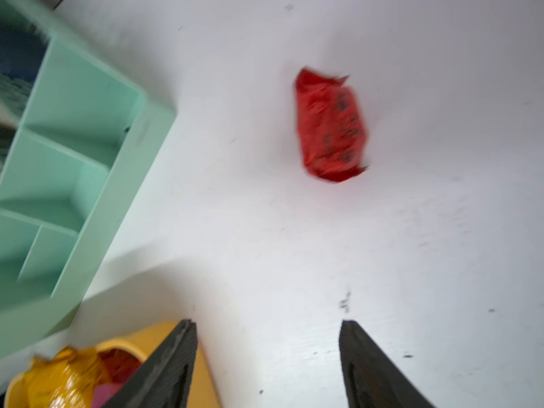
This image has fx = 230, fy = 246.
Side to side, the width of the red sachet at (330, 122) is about 2 in.
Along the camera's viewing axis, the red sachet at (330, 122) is 6 in out.
